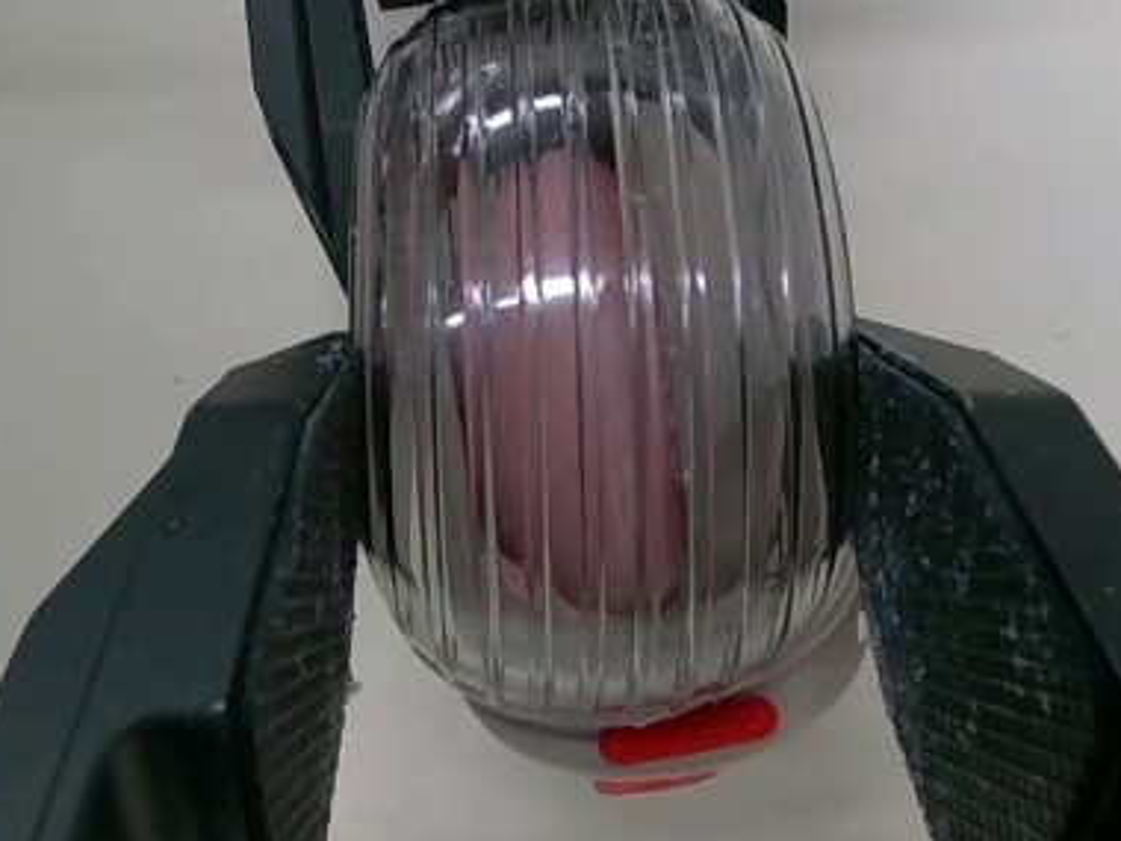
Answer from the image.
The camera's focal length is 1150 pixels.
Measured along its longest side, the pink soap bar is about 0.04 m.
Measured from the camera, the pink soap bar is 0.09 m away.
